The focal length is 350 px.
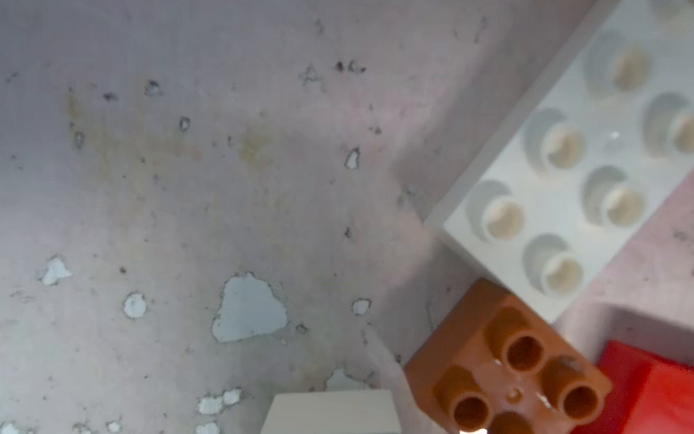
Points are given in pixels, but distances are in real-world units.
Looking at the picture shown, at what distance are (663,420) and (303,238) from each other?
3.69 inches

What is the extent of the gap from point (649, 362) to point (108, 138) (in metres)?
0.138

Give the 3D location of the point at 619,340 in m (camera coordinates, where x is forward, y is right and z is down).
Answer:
(0.092, 0.071, 0.031)

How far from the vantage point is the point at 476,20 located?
90mm

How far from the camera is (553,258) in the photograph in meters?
0.073

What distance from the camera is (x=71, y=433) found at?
9.2cm

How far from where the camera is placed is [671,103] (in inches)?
3.00

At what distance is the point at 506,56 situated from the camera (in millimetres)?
90

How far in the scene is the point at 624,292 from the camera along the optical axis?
0.299 ft

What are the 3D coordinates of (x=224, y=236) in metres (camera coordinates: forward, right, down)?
(0.091, -0.032, 0.005)

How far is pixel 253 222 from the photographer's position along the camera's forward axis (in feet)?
0.298

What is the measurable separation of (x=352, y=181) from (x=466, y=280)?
38 millimetres

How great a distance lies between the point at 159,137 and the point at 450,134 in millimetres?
71

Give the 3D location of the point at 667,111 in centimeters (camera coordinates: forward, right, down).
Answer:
(7.6, 6.3, -1.8)

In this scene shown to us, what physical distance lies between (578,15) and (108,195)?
11.9cm

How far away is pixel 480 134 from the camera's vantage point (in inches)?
3.56

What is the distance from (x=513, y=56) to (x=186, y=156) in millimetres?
81

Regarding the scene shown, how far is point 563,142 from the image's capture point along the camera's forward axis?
75 mm
